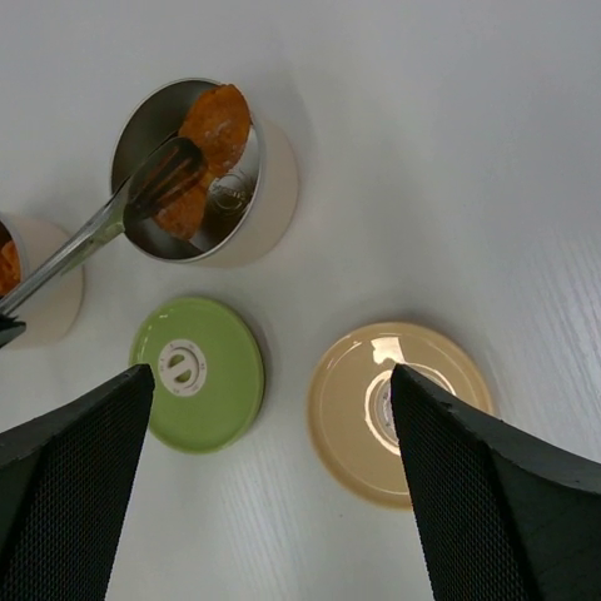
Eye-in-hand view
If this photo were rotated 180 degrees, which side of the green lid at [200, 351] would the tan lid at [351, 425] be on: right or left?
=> left
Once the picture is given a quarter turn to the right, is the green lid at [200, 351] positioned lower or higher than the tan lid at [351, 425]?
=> higher
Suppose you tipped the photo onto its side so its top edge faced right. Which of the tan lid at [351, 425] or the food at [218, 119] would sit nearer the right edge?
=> the food
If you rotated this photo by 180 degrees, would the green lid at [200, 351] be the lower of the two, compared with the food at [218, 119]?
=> no
